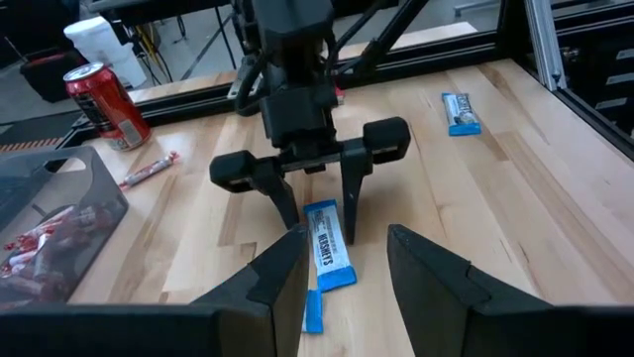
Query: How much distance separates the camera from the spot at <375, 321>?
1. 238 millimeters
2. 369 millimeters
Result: 1
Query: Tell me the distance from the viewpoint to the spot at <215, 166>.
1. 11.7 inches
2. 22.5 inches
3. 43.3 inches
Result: 1
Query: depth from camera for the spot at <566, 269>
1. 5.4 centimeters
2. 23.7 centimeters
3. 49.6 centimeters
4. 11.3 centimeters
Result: 2
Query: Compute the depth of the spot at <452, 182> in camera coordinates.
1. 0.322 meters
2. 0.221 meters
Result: 1
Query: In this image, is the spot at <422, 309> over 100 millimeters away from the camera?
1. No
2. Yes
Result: 1
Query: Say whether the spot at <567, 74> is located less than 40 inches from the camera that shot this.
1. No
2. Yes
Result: 2
